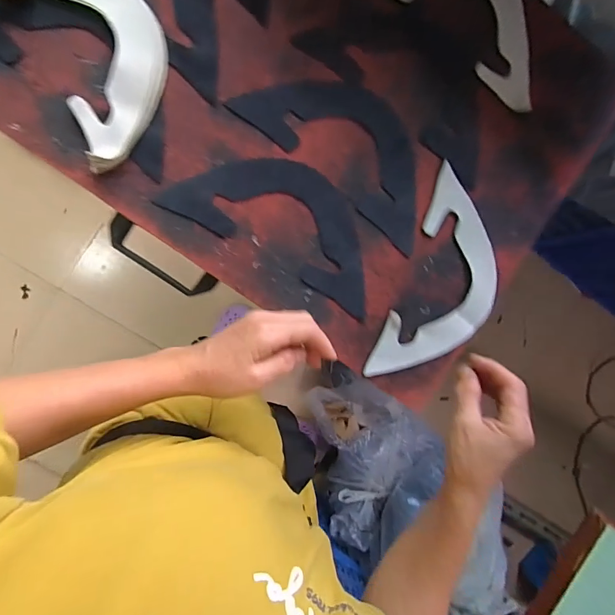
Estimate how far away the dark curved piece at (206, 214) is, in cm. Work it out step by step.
Edges: (157, 196), (365, 315)
Actual span ≈ 27.7 cm
Apparent span = √((365 − 157)² + (315 − 196)²) = 240 px
Focal length ≈ 380 px
Depth = focal length × actual span ÷ apparent span = 380 × 27.7 ÷ 240 = 43.9 cm
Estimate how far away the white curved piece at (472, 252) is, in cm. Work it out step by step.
Edges: (448, 161), (366, 376)
Actual span ≈ 28.1 cm
Apparent span = √((448 − 366)² + (376 − 161)²) = 230 px
Depth = focal length × actual span ÷ apparent span = 380 × 28.1 ÷ 230 = 46.4 cm
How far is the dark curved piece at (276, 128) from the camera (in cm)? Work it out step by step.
Edges: (225, 101), (410, 254)
Actual span ≈ 28.2 cm
Apparent span = √((410 − 225)² + (254 − 101)²) = 240 px
Depth = focal length × actual span ÷ apparent span = 380 × 28.2 ÷ 240 = 44.6 cm
